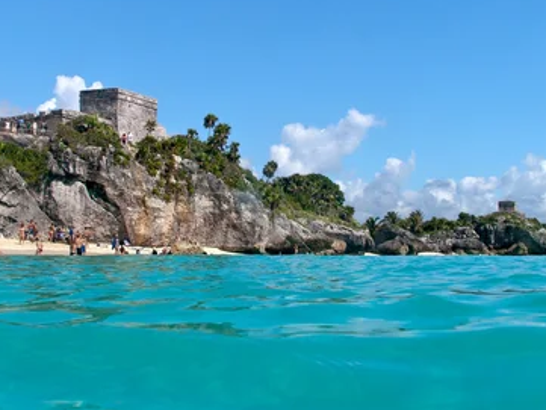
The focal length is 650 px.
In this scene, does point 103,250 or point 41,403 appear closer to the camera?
point 41,403

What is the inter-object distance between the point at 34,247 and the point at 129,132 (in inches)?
884

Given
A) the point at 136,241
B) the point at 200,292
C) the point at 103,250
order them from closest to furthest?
the point at 200,292
the point at 103,250
the point at 136,241

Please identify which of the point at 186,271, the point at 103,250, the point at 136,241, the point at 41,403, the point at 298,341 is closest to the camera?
the point at 41,403

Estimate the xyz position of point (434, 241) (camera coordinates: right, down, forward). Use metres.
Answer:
(19.25, 4.31, 77.15)

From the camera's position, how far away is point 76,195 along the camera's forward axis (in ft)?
155

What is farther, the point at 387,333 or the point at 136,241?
the point at 136,241

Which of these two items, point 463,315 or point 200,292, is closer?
point 463,315

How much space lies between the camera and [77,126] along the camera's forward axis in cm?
5198

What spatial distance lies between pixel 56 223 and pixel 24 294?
3711cm

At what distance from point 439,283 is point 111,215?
3793 cm

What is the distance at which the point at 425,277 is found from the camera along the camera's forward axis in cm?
1639

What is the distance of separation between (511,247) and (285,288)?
70.1m

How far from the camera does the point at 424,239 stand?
76.8 meters

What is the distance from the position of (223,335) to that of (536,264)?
2396 cm

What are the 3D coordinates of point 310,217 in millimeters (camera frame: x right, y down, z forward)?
(4044, 1287, 69339)

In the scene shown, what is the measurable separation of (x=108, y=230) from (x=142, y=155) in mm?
7255

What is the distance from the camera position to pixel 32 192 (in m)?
46.3

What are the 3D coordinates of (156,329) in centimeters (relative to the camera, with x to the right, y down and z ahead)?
(-119, 127, 667)

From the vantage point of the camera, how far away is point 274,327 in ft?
23.0

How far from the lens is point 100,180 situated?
48044 millimetres

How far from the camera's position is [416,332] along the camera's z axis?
6.61m

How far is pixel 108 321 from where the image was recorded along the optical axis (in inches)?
290
